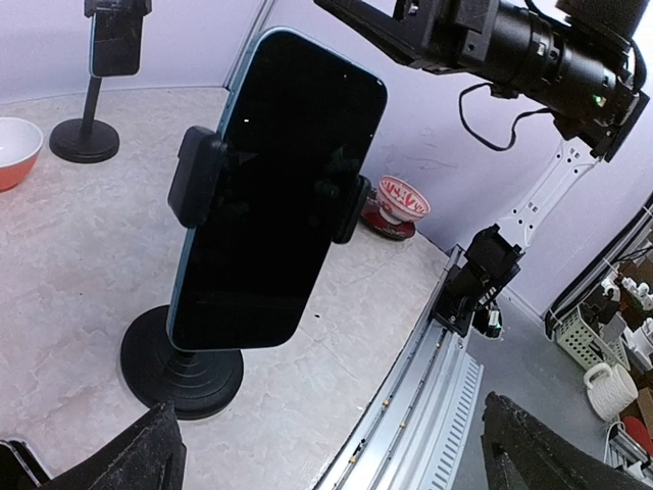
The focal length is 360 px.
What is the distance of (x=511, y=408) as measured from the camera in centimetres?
8.0

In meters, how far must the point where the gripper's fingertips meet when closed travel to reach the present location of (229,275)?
0.09

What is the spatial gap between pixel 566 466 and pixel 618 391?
2.438 feet

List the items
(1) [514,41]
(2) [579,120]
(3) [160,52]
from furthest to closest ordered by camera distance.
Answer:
(3) [160,52], (2) [579,120], (1) [514,41]

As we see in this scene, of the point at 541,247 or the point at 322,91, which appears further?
the point at 541,247

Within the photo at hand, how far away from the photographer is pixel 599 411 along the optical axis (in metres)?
0.53

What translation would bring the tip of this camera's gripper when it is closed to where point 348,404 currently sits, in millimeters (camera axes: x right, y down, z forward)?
(20, 112, 251)

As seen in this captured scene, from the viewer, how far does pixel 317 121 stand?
151mm

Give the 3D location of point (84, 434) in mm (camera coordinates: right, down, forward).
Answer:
(-182, 141, 201)

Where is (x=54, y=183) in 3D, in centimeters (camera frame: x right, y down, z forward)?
(-34.3, -7.8, 35.8)

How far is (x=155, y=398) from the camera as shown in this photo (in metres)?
0.25

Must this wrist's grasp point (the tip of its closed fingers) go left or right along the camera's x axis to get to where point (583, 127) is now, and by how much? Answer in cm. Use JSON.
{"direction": "right", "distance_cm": 18.4}

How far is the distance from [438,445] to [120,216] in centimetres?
45.1

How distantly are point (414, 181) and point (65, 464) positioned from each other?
31.03 inches

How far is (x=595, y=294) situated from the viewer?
731 millimetres

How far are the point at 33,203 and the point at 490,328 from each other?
27.76 inches

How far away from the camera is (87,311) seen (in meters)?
0.28

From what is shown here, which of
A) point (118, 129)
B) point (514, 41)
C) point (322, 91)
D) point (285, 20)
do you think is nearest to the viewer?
point (322, 91)

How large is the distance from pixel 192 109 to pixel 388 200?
44.1 cm

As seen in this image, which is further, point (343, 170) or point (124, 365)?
point (124, 365)

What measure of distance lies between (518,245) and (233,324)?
46.1cm

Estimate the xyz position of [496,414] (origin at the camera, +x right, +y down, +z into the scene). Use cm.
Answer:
(4.7, 4.7, 8.5)

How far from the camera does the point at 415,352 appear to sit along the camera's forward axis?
45.2 cm

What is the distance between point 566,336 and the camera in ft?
2.15

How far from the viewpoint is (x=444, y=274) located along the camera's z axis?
0.66 m

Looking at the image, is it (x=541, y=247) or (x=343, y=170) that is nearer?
(x=343, y=170)

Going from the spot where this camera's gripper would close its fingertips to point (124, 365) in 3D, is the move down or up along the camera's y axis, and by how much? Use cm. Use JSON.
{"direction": "down", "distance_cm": 4.9}
